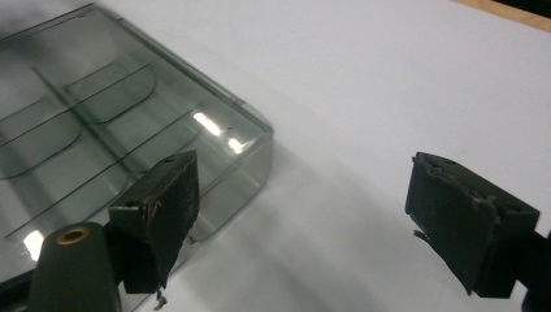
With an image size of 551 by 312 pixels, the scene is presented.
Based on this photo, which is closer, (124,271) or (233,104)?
(124,271)

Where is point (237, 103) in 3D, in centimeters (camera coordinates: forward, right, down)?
(20.8, -2.8, -3.8)

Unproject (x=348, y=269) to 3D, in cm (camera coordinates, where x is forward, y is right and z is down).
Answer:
(15.0, 3.9, 6.1)

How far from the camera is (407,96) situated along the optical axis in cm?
22.4

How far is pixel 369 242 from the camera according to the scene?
0.519 ft

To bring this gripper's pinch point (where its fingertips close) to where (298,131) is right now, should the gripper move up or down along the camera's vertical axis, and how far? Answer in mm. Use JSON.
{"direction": "up", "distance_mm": 23}

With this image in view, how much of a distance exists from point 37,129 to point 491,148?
1.055 feet

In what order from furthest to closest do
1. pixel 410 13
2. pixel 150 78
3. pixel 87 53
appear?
pixel 410 13 > pixel 87 53 > pixel 150 78

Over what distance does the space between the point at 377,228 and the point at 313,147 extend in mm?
66

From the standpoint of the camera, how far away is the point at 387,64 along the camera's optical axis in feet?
0.810

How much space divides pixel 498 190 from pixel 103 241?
0.307 ft

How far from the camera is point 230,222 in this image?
164 mm

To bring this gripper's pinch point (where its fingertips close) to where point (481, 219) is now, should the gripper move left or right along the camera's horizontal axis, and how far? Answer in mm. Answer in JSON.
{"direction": "right", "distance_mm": 39}

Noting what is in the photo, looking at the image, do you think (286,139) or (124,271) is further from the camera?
(286,139)

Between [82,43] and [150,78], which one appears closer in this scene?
[150,78]

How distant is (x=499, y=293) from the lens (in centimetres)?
6.7

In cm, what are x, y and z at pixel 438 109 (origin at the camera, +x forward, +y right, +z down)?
(21.7, 12.6, -3.5)

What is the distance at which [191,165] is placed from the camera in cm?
9.3

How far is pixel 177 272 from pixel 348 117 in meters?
0.153

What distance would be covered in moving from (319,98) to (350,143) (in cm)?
4.8

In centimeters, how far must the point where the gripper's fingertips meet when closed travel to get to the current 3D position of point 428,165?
4.7

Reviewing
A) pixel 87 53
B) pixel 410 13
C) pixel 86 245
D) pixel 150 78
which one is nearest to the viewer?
pixel 86 245

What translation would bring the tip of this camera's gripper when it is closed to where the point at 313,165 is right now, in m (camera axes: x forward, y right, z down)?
(0.074, 0.017, 0.000)

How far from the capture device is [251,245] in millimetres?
157

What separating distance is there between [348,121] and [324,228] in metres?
0.085

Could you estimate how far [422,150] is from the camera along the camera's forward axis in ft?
0.639

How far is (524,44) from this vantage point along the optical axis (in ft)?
0.873
